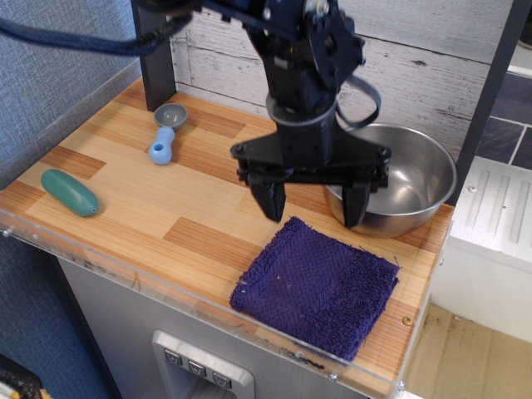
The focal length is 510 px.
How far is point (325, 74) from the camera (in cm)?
25.4
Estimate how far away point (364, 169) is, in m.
0.319
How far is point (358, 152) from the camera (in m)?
0.314
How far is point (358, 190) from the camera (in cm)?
31.9
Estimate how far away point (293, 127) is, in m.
0.279
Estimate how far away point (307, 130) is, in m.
0.291
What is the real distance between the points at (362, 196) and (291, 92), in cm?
9.1
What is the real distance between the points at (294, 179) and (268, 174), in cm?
1.8
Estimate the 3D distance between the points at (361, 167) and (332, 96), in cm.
5.8
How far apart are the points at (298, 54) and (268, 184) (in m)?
0.101
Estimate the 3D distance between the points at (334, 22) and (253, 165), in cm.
12.1
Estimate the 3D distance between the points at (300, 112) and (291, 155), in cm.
4.0
